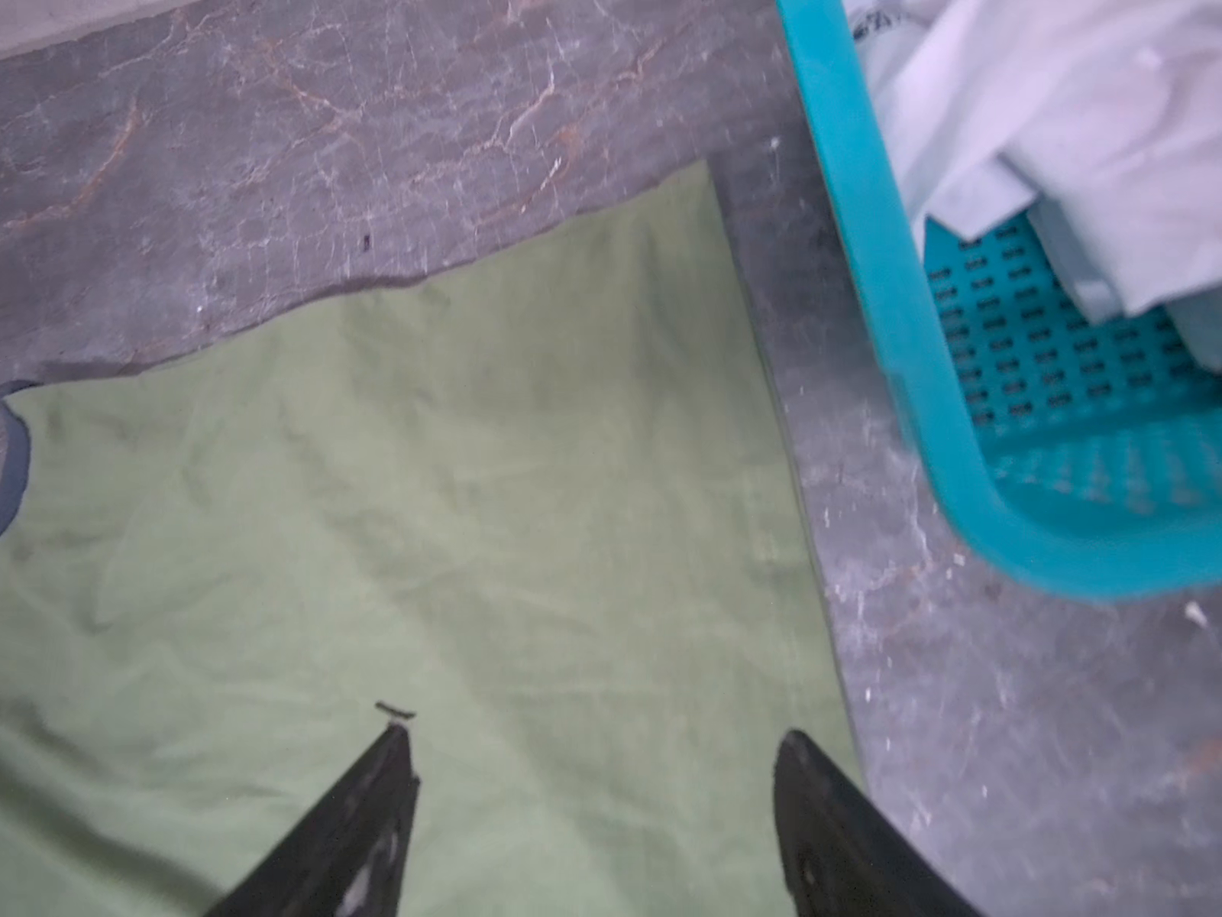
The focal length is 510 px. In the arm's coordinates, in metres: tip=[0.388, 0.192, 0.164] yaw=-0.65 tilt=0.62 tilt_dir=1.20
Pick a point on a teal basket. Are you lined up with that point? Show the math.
Teal basket: pixel (1159, 513)
Where the gripper would land, going straight down: (659, 615)
Error right in the picture ~ 0.138 m
Error up in the picture ~ 0.040 m
Picture right, in the arm's axes = (cos(yaw), sin(yaw)) = (cos(-0.65), sin(-0.65)) = (0.796, -0.605)
Picture up, in the arm's axes = (-sin(yaw), cos(yaw)) = (0.605, 0.796)
Move = error right * picture right + error up * picture up = 0.138 * (0.796, -0.605) + 0.040 * (0.605, 0.796) = (0.134, -0.052) m
Goal = tip + move = (0.388, 0.192) + (0.134, -0.052) = (0.522, 0.140) m
Distance to move = sqrt(0.134**2 + (-0.052)**2) = 0.144 m
Lined up (within 0.02 m)? 0.144 >= 0.02, so no
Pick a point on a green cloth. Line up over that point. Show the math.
Green cloth: pixel (447, 501)
Where the gripper would land, going straight down: (659, 615)
Error right in the picture ~ -0.107 m
Error up in the picture ~ 0.052 m
Picture right, in the arm's axes = (cos(yaw), sin(yaw)) = (cos(-0.65), sin(-0.65)) = (0.796, -0.605)
Picture up, in the arm's axes = (-sin(yaw), cos(yaw)) = (0.605, 0.796)
Move = error right * picture right + error up * picture up = -0.107 * (0.796, -0.605) + 0.052 * (0.605, 0.796) = (-0.054, 0.106) m
Goal = tip + move = (0.388, 0.192) + (-0.054, 0.106) = (0.334, 0.298) m
Distance to move = sqrt((-0.054)**2 + 0.106**2) = 0.119 m
Lined up already (within 0.02 m)? 0.119 >= 0.02, so no
